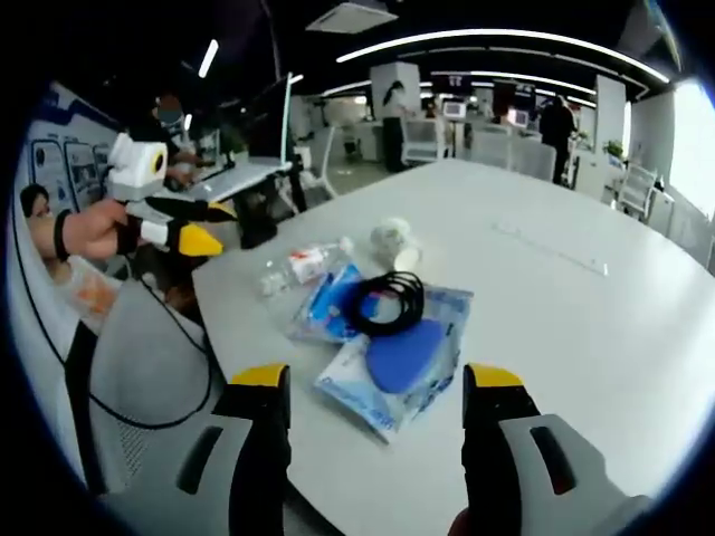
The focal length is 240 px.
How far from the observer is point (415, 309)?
0.288 m

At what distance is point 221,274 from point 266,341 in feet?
0.795

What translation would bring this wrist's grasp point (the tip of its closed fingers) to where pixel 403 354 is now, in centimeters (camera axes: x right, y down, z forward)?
(2.8, 5.2, 12.8)

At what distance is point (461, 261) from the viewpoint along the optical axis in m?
0.398

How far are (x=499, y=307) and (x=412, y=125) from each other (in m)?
2.670

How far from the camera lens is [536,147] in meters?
0.786

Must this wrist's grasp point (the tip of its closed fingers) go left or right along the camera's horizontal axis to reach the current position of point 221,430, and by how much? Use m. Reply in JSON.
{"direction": "left", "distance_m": 0.057}

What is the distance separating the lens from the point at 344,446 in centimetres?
18.0

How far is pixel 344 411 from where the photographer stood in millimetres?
213

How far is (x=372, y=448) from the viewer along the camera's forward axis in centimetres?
17.6

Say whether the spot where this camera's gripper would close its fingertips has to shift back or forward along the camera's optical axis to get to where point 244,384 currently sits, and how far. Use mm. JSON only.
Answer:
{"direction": "back", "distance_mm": 51}

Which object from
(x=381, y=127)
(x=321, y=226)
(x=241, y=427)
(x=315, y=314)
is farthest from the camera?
(x=381, y=127)

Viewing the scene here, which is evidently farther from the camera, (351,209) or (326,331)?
(351,209)

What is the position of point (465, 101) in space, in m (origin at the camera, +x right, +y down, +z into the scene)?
(1.402, -2.347, 2.669)

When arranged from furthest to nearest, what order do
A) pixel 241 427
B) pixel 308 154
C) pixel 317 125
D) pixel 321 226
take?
pixel 317 125
pixel 308 154
pixel 321 226
pixel 241 427

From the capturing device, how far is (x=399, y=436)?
185 mm

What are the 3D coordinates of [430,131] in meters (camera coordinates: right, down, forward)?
(0.689, -1.466, 2.315)

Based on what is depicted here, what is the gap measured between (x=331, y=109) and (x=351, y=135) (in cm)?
77.1

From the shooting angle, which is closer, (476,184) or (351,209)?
(351,209)

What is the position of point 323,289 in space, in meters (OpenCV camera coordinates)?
(-0.067, 0.042, 0.341)

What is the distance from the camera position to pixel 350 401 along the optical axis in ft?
0.664

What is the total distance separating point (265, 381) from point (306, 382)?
0.189 metres

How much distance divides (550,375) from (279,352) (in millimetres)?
348

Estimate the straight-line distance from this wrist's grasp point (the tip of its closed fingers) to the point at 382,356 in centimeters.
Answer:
14.0

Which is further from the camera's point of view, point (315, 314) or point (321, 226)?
point (321, 226)

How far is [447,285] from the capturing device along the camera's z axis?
1.166 ft

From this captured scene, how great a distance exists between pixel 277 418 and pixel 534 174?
1.166 m
